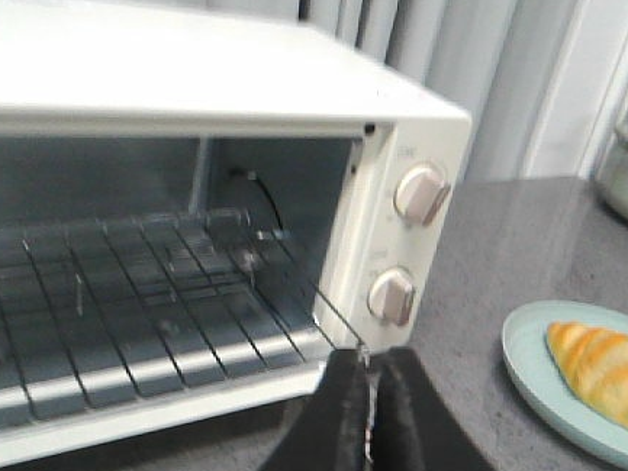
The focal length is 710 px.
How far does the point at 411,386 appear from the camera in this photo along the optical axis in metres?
0.097

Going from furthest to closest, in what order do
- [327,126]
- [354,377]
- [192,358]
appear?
1. [192,358]
2. [327,126]
3. [354,377]

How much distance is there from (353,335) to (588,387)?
0.198m

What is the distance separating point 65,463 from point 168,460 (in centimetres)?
5.3

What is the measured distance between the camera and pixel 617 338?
1.834 feet

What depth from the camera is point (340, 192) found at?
1.499ft

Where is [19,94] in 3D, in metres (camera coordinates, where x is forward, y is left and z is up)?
(0.304, 0.120, 0.058)

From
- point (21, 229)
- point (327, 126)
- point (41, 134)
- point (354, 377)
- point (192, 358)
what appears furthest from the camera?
point (21, 229)

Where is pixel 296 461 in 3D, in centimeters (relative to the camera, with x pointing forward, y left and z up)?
(8.0, 0.2, -2.5)

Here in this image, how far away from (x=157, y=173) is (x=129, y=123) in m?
0.269

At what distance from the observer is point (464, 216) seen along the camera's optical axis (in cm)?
81.8

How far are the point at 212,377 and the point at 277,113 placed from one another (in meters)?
0.162

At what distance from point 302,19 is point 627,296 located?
0.435m

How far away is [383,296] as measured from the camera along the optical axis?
464 millimetres

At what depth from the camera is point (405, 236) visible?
0.453 m

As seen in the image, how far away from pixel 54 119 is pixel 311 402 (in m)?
0.253

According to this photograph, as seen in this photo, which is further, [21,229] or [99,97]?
[21,229]

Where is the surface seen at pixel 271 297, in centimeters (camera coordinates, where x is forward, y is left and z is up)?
(51.1, 2.9, -4.4)

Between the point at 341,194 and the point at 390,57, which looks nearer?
the point at 341,194

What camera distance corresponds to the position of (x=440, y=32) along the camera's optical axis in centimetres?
79.7

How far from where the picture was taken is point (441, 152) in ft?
1.428

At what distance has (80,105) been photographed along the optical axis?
1.027 feet
